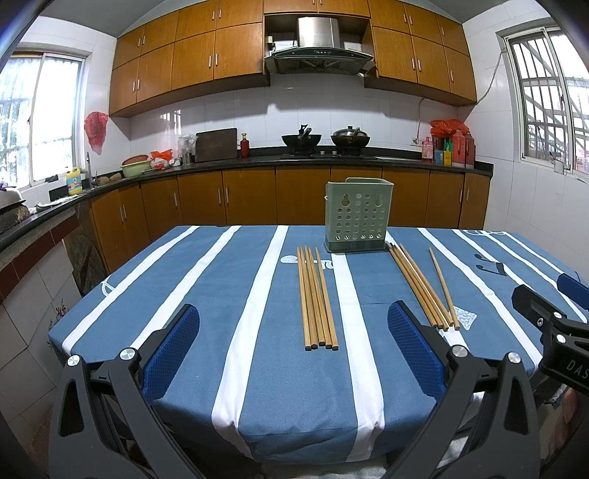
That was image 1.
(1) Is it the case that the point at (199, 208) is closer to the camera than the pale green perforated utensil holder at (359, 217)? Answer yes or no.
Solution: no
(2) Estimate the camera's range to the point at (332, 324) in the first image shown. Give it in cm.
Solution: 25.9
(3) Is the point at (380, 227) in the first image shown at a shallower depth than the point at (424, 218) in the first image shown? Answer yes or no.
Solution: yes
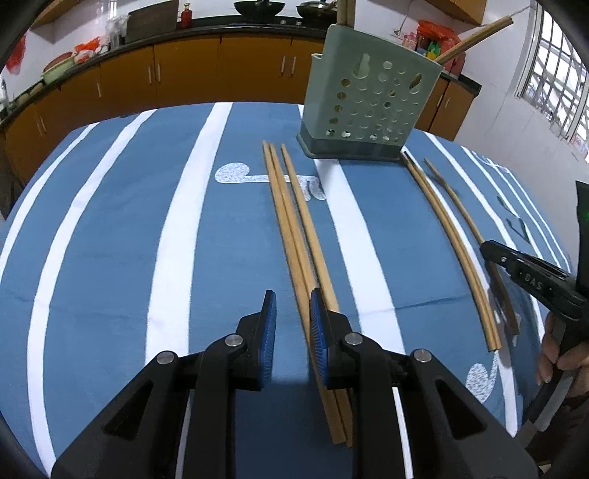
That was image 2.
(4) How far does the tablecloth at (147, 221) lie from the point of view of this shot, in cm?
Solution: 15.2
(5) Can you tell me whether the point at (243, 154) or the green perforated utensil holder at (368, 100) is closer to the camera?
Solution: green perforated utensil holder at (368, 100)
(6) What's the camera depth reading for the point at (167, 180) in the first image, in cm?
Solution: 150.5
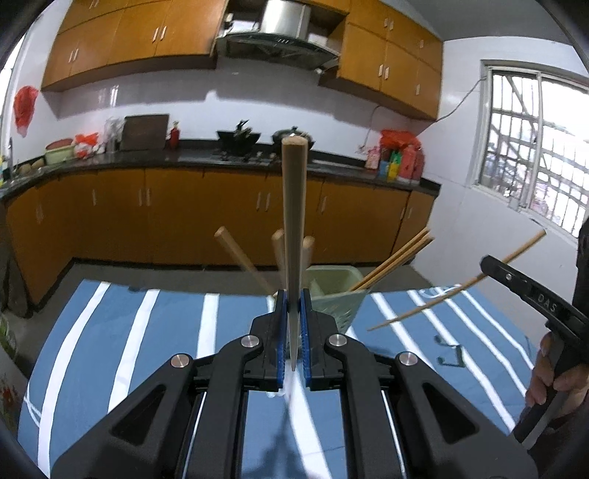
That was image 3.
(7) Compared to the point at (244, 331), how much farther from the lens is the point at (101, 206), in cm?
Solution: 69.2
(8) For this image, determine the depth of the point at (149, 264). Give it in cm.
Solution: 141.9
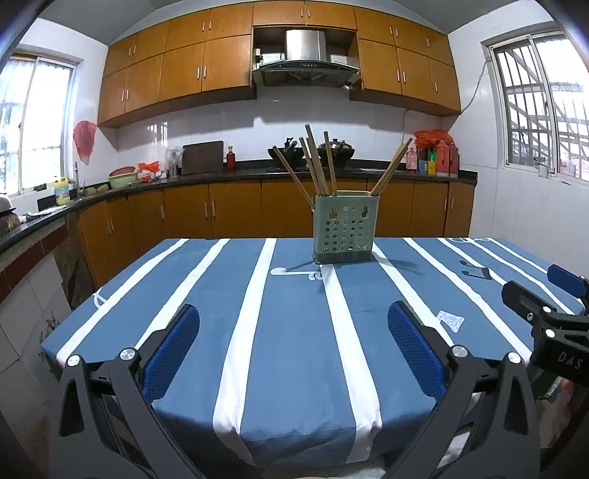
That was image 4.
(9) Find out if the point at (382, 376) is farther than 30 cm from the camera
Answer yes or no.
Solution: no
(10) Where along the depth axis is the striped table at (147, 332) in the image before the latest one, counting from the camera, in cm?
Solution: 31.1
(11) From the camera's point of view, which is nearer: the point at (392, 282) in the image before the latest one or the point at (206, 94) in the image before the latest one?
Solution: point at (206, 94) in the image before the latest one
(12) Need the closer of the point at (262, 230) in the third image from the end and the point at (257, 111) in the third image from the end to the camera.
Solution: point at (262, 230) in the third image from the end
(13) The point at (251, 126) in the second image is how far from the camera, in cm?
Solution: 25.8
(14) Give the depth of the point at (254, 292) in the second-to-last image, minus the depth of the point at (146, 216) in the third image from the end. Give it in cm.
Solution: 126.1
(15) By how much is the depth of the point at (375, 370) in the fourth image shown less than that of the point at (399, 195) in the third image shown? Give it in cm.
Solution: 144.6
